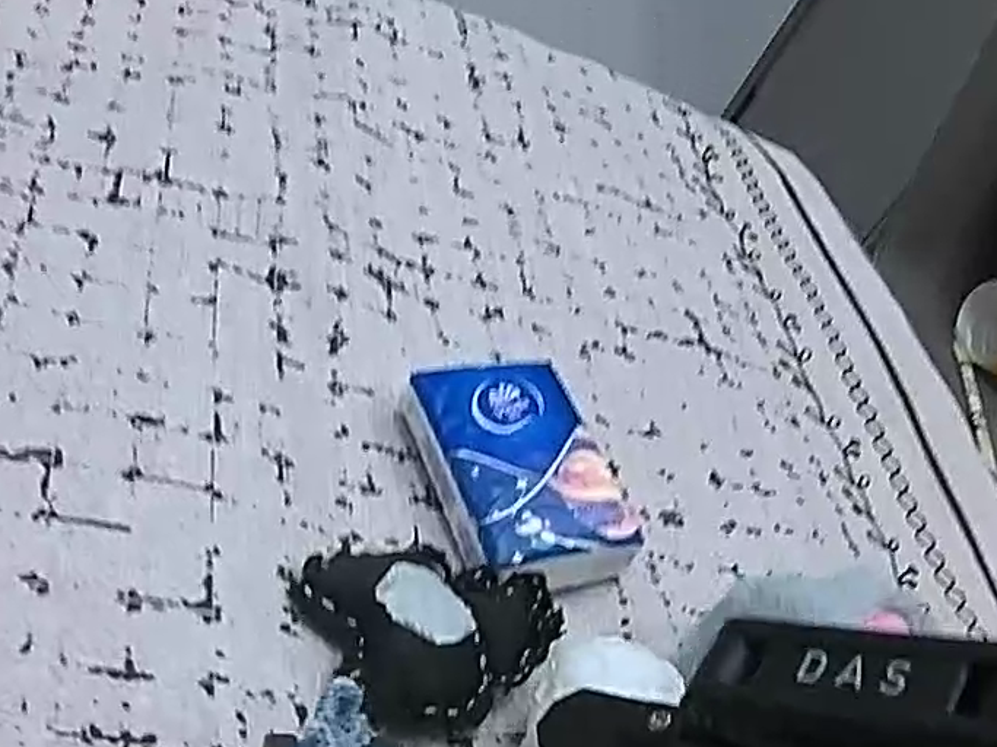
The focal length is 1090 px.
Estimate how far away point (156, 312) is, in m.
0.33
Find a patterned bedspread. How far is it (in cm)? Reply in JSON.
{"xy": [57, 186], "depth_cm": 34.9}
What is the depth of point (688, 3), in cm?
146.3
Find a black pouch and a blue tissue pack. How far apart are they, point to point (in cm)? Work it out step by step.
Black pouch: at (425, 625), depth ~ 26.6 cm
Blue tissue pack: at (520, 470), depth ~ 30.9 cm
Gap in the image plane ~ 5.0 cm
Depth gap = 30.9 - 26.6 = 4.3 cm
Distance = sqrt(gap in the image plane**2 + depth gap**2) = sqrt(5.0**2 + 4.3**2) = 6.6 cm
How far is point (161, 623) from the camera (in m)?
0.25
